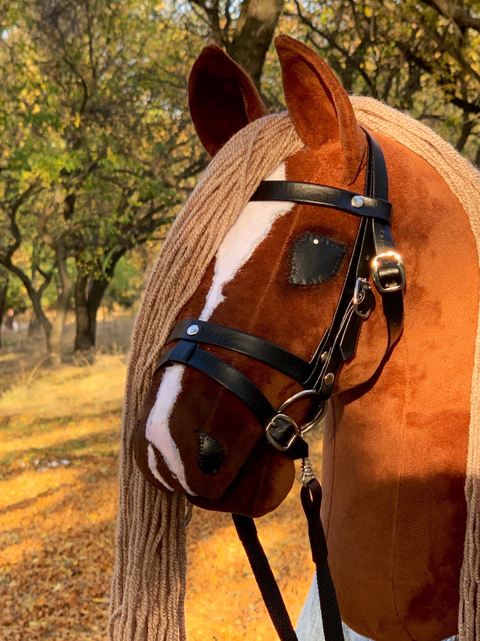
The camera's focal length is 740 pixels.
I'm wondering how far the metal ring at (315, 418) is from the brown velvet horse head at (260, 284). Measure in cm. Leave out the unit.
11.0
